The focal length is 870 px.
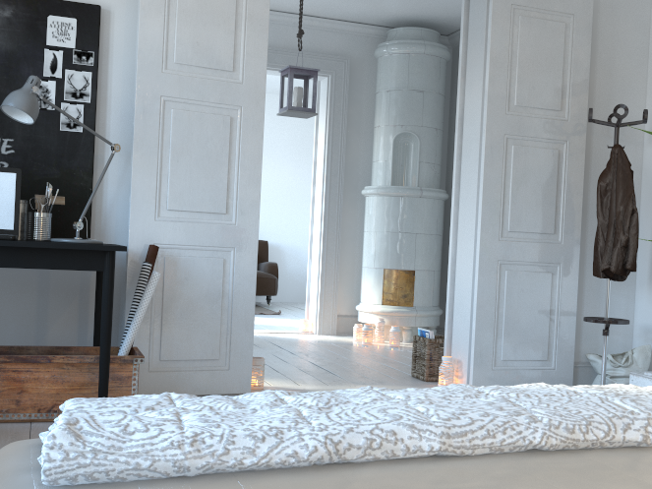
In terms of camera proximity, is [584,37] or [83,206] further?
[584,37]

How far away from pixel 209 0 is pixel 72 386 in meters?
1.98

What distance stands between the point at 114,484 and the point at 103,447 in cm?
5

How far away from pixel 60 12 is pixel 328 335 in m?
4.30

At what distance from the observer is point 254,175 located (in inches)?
177

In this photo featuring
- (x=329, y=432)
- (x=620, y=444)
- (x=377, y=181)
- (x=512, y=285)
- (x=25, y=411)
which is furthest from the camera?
(x=377, y=181)

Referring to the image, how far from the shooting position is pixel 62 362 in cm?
371

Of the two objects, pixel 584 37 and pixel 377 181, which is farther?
pixel 377 181

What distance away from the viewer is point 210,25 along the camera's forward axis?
439cm

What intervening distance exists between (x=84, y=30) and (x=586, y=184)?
2961 mm

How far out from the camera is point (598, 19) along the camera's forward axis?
5204mm

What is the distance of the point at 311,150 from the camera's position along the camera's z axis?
12.0m

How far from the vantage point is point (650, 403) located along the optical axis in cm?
116

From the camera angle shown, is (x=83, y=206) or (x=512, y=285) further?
(x=512, y=285)

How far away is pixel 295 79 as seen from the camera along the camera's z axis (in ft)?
19.8

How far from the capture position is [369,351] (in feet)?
22.1

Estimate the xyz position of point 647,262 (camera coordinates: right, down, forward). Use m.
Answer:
(1.96, 0.11, 5.22)

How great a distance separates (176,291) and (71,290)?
51 centimetres

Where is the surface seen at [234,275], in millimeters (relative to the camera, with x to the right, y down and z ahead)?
(-465, 156, 4465)

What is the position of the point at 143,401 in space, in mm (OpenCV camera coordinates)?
(-226, 195, 1089)

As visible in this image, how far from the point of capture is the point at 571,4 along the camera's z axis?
16.6 ft

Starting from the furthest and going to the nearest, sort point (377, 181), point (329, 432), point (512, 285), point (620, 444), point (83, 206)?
point (377, 181) > point (512, 285) > point (83, 206) > point (620, 444) > point (329, 432)

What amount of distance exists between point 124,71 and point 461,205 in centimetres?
206
